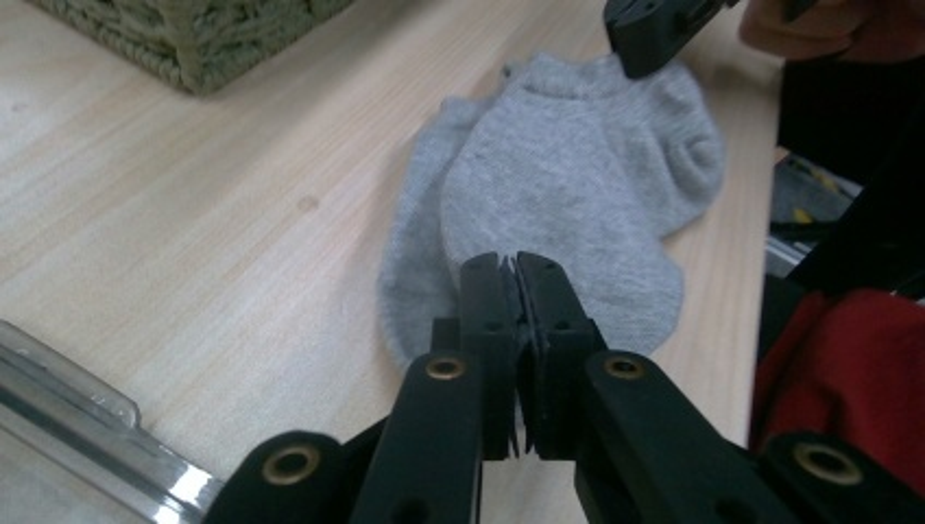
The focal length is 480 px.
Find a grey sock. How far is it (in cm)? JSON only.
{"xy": [537, 195], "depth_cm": 13.1}
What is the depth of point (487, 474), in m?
0.117
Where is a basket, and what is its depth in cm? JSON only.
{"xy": [197, 40], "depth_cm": 13.9}
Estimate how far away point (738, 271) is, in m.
0.180
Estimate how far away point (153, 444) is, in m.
0.100
